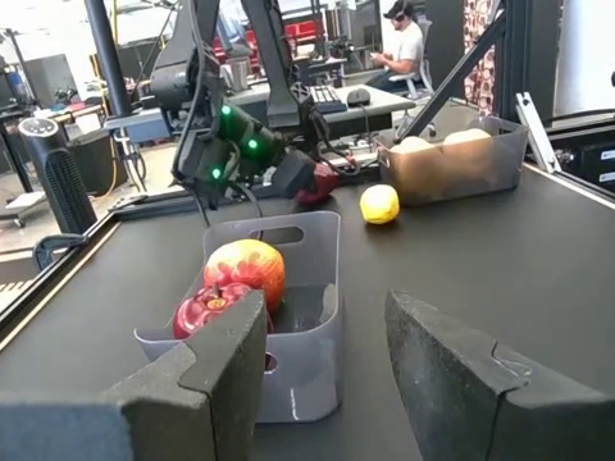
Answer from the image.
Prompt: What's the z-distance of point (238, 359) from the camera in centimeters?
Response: The estimated depth of point (238, 359) from the camera is 7.3 cm.

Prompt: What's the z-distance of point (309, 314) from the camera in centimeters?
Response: The estimated depth of point (309, 314) from the camera is 40.2 cm.

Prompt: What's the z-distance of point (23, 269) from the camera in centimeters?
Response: The estimated depth of point (23, 269) from the camera is 270.7 cm.

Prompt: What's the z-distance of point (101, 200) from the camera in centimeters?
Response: The estimated depth of point (101, 200) from the camera is 359.3 cm.

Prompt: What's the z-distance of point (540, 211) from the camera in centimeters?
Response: The estimated depth of point (540, 211) from the camera is 54.4 cm.

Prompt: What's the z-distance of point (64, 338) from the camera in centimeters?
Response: The estimated depth of point (64, 338) from the camera is 42.3 cm.

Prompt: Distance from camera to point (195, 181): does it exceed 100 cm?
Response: No

